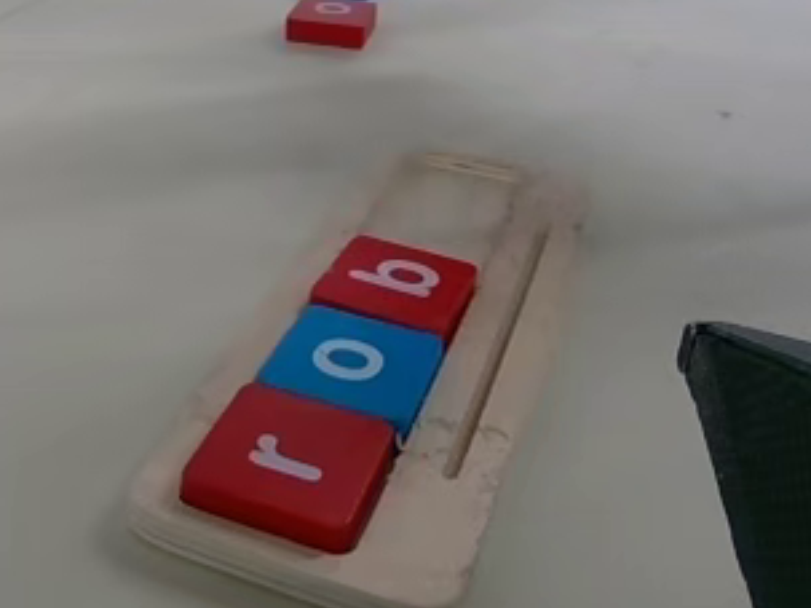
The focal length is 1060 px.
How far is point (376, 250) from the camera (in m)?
0.238
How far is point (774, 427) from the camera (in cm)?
8.7
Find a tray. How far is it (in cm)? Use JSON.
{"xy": [426, 539], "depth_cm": 16.8}
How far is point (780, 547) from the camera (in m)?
0.085
